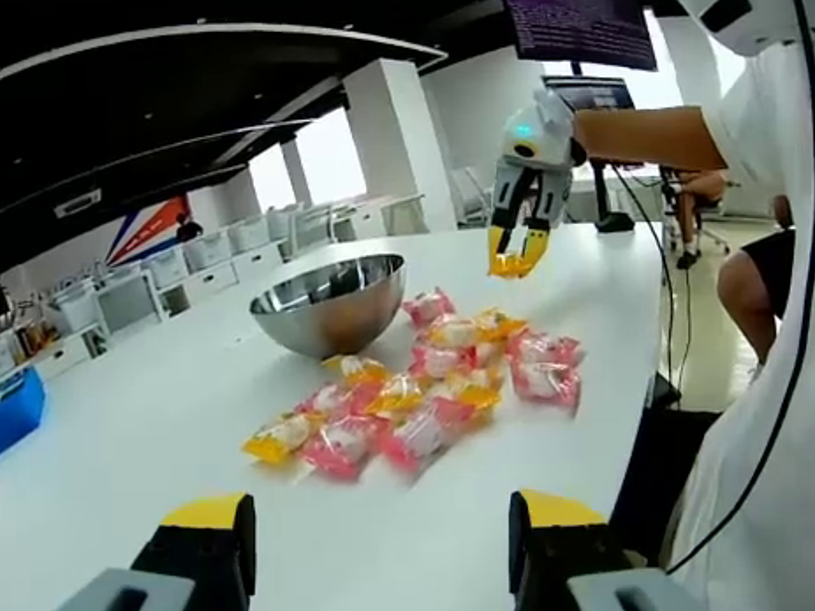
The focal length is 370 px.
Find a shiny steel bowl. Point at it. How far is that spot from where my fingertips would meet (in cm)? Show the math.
Where the fingertips would meet: at (373, 462), depth ≈ 12.4 cm
Shiny steel bowl: at (328, 312), depth ≈ 36.4 cm
Ahead = object depth − fingertip depth = 36.4 − 12.4 = 24.0 cm
Right of the fingertips ≈ -4.9 cm
Down from the fingertips ≈ -5.7 cm
Distance = √(ahead² + right² + down²) = √(24.0² + (-4.9)² + (-5.7)²) = 25.1 cm
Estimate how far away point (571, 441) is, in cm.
21.8
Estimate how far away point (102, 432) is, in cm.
40.5
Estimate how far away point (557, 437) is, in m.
0.23
